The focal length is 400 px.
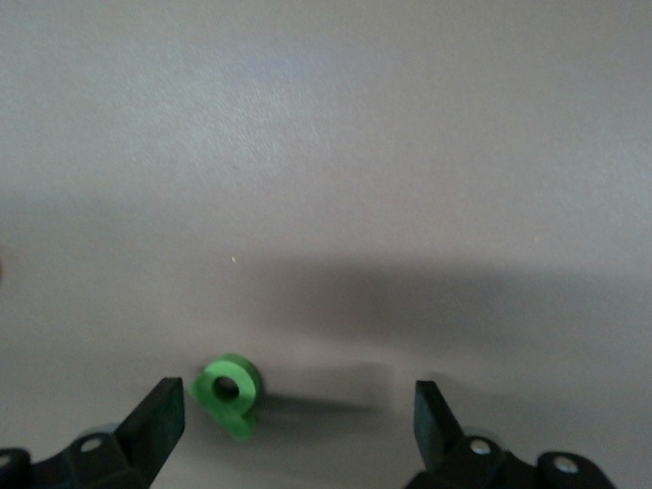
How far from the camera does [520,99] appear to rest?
0.151 metres

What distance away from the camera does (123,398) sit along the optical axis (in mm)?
168

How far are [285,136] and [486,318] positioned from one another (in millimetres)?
109

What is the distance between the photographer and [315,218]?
0.519 feet

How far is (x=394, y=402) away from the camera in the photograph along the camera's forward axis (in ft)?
0.539

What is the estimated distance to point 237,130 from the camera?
15.6 cm

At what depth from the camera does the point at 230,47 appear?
153mm

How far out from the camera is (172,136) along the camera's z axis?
0.157m

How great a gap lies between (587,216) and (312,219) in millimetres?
109

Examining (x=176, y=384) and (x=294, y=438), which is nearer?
(x=176, y=384)

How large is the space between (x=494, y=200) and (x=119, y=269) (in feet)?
0.509

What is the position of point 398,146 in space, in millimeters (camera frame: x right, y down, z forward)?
(28, -39, 154)

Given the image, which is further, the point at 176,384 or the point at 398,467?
the point at 398,467

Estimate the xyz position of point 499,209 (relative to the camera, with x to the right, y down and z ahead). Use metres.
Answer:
(0.068, -0.015, 0.156)

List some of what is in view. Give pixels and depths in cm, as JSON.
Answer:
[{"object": "green letter", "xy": [229, 391], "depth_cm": 16.5}]

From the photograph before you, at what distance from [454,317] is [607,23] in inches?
4.95

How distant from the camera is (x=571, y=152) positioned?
15.3cm
